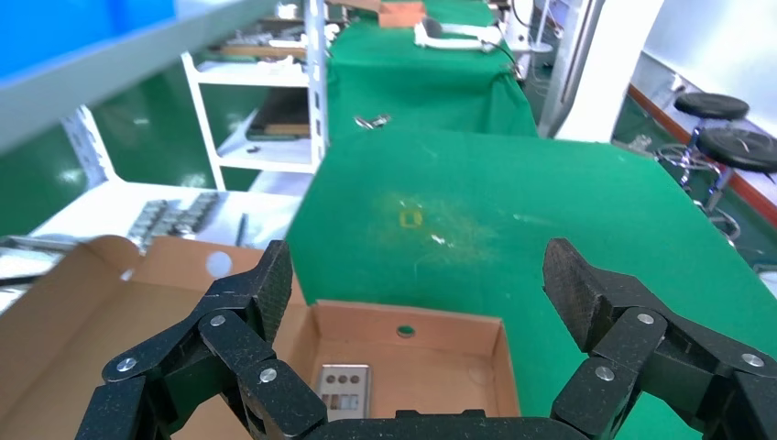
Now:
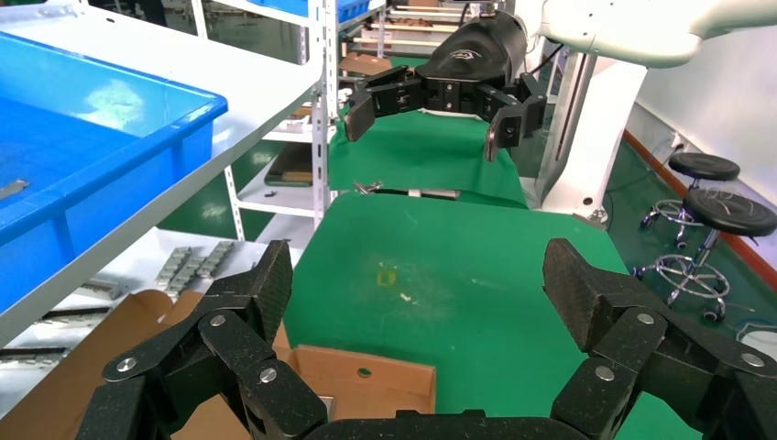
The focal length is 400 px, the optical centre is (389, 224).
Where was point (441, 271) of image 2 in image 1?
[475, 208]
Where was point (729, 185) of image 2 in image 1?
[739, 124]
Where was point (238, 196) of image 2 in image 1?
[218, 153]
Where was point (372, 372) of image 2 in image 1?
[415, 330]
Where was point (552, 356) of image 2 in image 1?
hidden
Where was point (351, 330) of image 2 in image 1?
[377, 281]
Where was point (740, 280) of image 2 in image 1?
[746, 224]
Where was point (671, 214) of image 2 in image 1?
[674, 158]
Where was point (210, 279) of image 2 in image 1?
[192, 234]
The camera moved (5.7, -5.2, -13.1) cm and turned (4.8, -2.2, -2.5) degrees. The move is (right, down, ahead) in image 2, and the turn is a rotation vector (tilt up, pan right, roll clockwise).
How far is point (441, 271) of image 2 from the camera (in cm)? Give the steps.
Same point in image 1: (475, 208)
Lens distortion: small
Without the rotation = (475, 208) rotated by (-4.8, 2.2, 2.5) degrees = (491, 246)
Shift in x = 491 - 441 = 50 px
Pixels from centre = 491 - 389 = 102 px
Depth = (focal length * move right - pixels from centre * move ahead) / shift = (400 * 5.7 - 102 * (-13.1)) / 50 = (2280 - (-1336.2)) / 50 = 3616.2 / 50 = 72.3 cm
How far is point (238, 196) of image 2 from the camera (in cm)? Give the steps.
Same point in image 1: (218, 153)
Lens distortion: small
Without the rotation = (218, 153) rotated by (-4.8, 2.2, 2.5) degrees = (240, 181)
Shift in y = 181 - 196 = -15 px
Pixels from centre = 181 - 224 = -43 px
Depth = (focal length * move down - pixels from centre * move ahead) / shift = (400 * (-5.2) - (-43) * (-13.1)) / (-15) = (-2080 - 563.3) / (-15) = -2643.3 / (-15) = 176.2 cm
